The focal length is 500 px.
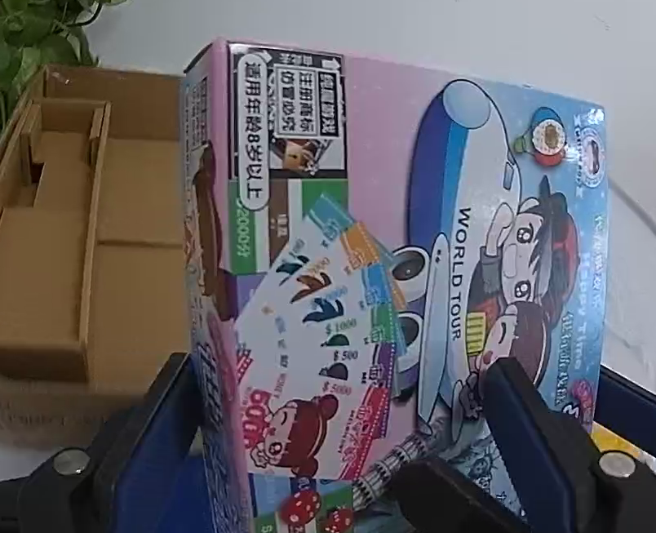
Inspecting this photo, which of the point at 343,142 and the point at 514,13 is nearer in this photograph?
the point at 343,142

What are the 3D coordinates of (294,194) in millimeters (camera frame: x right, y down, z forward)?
(-6, -13, 88)

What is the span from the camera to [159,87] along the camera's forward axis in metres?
0.456

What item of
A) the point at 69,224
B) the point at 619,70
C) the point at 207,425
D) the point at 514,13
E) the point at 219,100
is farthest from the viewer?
the point at 619,70

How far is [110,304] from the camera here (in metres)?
0.329

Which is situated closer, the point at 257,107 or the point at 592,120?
the point at 257,107

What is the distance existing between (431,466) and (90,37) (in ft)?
2.012

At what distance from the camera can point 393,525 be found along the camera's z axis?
0.104m

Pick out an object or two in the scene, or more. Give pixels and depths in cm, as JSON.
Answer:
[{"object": "open cardboard carton", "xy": [71, 234], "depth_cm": 31.3}]

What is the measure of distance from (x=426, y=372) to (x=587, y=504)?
0.149ft

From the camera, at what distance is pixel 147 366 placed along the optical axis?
0.303 m

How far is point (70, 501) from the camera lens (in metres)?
0.065

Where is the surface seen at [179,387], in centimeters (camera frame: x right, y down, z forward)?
(-3.1, 2.6, 10.0)

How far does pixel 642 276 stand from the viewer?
1.880 ft

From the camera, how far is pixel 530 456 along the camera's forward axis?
82 mm

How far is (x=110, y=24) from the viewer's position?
51.5 centimetres

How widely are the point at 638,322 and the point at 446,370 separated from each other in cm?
51.0

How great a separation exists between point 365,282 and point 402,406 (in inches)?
1.12
